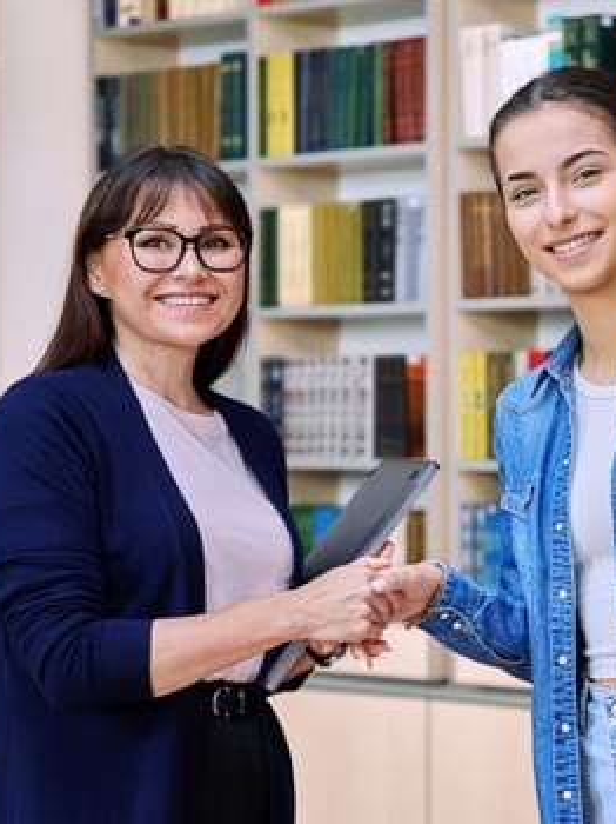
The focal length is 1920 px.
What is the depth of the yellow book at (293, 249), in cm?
517.2
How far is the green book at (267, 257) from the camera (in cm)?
521.5
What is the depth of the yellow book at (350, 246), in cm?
508.2
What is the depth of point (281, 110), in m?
5.172
